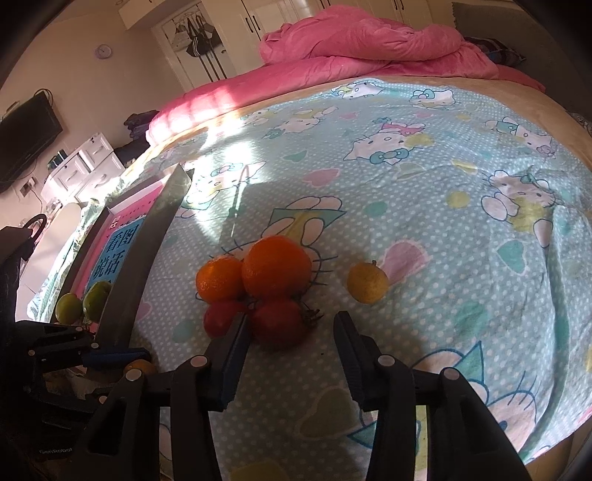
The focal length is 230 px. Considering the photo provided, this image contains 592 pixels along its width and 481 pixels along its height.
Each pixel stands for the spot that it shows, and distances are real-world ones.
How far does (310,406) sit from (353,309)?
57 millimetres

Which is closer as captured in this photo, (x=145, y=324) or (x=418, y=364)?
(x=418, y=364)

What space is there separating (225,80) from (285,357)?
1.018 m

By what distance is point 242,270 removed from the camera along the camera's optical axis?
0.139m

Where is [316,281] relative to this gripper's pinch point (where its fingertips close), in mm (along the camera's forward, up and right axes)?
(12, 22, 13)

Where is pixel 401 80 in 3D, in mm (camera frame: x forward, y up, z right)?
(410, 470, 285)

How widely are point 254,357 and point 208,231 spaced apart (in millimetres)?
136

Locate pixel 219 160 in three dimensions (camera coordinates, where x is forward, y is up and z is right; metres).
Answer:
(0.326, 0.159, -0.118)

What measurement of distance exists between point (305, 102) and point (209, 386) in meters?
0.499

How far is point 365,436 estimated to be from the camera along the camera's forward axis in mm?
76

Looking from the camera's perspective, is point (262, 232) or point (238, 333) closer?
point (238, 333)

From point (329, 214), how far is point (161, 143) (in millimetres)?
865

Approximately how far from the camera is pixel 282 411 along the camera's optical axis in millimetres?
97

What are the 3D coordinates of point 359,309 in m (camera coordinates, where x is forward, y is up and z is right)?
(0.119, -0.028, 0.036)

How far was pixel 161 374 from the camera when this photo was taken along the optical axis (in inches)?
2.70

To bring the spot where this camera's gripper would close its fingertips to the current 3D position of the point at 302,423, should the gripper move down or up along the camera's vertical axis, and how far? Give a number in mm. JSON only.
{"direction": "down", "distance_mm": 44}

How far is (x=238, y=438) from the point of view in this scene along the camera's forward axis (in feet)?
0.303

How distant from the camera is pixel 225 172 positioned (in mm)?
284

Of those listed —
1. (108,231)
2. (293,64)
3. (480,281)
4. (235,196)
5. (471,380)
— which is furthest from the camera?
(293,64)

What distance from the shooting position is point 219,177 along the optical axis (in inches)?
11.06

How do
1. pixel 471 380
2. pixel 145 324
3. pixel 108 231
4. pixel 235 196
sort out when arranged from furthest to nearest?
pixel 108 231 → pixel 235 196 → pixel 145 324 → pixel 471 380

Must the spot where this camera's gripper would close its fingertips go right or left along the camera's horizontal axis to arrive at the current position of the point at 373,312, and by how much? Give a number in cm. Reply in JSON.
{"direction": "right", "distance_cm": 4.1}

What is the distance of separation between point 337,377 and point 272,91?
2.460 feet

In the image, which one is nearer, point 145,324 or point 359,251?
point 359,251

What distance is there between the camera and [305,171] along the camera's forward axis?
0.729 feet

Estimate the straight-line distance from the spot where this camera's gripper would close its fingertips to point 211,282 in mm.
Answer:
61

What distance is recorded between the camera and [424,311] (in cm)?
10.1
